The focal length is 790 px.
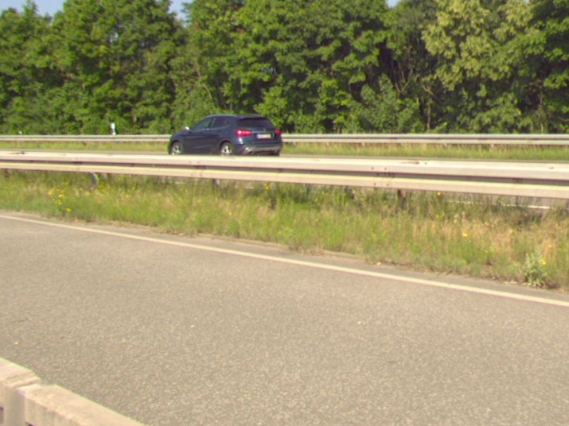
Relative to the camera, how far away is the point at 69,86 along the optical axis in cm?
5455

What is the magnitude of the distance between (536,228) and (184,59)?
4333 cm

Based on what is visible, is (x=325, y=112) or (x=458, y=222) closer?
(x=458, y=222)

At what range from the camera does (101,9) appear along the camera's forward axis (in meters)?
51.0

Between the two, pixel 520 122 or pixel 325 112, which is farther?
pixel 325 112

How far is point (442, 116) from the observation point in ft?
104

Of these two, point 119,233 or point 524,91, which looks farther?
point 524,91

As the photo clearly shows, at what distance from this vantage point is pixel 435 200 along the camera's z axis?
1084cm

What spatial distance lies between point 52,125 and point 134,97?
6.93m

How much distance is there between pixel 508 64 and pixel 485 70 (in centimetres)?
92

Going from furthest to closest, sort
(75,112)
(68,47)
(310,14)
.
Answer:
(75,112), (68,47), (310,14)

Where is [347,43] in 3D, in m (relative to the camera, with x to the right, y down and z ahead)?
(3.09, -8.16, 38.91)

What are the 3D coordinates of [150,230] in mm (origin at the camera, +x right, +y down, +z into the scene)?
(-1801, 218, 11511)

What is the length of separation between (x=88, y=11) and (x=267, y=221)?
43520 millimetres

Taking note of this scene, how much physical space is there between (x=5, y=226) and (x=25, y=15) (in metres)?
49.7

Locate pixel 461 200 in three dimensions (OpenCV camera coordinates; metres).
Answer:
(2.07, -0.13, 9.18)

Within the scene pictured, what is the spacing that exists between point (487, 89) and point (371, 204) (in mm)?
21229

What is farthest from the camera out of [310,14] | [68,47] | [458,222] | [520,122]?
[68,47]

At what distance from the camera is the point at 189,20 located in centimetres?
5127

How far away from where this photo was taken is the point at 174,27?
174ft

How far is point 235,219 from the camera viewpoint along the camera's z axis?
10501mm

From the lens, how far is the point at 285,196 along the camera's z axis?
1156 cm

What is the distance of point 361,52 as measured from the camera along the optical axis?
35.2 m
